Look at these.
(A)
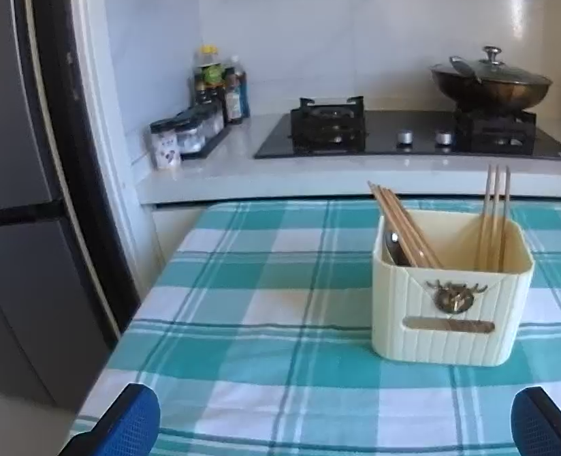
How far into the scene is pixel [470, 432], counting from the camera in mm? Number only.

333

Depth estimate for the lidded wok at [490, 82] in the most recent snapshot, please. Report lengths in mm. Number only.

817

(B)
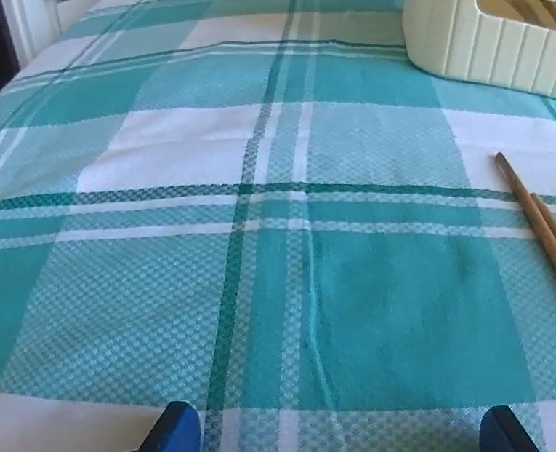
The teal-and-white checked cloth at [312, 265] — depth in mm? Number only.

155

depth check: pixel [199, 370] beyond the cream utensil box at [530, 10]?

No

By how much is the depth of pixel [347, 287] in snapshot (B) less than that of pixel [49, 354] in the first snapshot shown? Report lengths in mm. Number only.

987

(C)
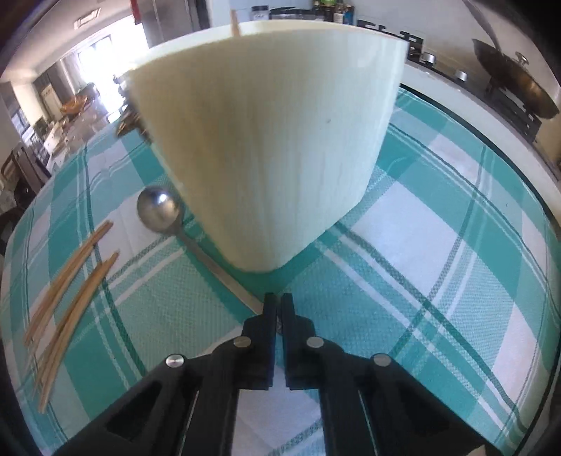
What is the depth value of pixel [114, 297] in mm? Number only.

136

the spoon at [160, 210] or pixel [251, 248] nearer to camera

pixel [251, 248]

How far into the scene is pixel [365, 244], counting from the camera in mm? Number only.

146

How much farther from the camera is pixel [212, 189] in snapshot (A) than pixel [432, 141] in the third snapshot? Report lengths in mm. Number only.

651

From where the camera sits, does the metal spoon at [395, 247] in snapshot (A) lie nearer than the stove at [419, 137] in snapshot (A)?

Yes

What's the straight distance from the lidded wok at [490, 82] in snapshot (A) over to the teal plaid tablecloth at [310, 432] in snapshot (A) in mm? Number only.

820

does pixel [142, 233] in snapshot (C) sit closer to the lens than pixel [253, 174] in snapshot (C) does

No

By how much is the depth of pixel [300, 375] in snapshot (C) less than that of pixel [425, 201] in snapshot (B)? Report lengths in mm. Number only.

109

